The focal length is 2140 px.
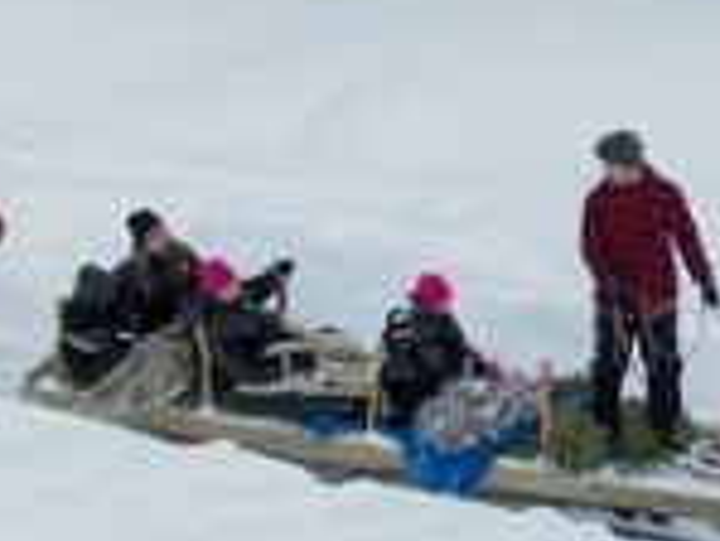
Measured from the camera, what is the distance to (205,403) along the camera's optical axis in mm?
10575

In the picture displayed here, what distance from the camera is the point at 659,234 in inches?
396

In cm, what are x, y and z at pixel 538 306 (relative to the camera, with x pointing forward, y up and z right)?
(1413, -24, 117)

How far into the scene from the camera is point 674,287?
33.3 feet

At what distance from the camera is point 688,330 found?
1369cm

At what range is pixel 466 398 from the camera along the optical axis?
10124 mm

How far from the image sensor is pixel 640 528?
978 cm

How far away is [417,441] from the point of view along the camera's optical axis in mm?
9890

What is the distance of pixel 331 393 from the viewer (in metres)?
10.5

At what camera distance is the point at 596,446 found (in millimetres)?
9900
